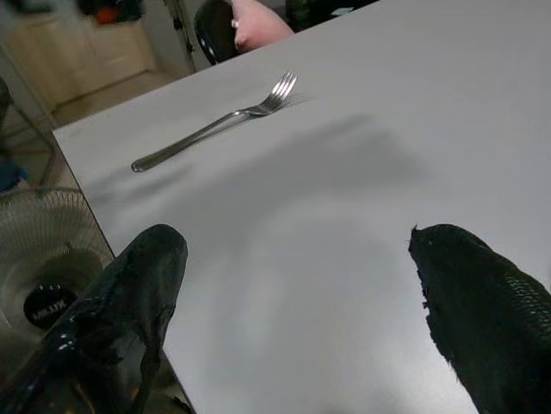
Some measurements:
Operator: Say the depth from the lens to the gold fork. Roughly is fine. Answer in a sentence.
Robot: I can't tell, because I don't see any gold fork.
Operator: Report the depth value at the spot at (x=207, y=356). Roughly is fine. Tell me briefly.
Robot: About 213 mm.
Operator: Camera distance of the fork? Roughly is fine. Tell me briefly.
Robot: Roughly 411 mm.
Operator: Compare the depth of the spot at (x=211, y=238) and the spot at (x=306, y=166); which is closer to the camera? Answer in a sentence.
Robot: That would be the spot at (x=211, y=238).
